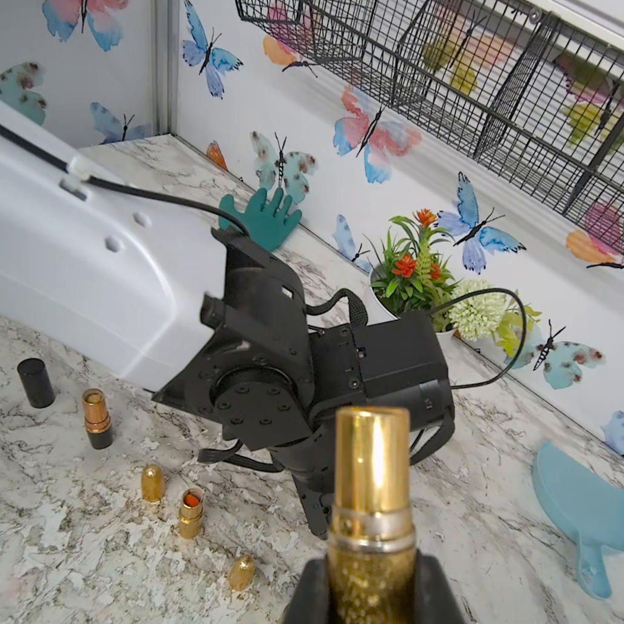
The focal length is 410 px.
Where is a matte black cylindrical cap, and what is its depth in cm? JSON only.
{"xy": [34, 375], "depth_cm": 35.4}
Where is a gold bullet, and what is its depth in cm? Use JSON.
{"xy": [372, 525], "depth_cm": 7.7}
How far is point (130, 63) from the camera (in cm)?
70.9
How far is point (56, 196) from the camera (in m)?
0.117
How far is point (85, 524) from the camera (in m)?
0.334
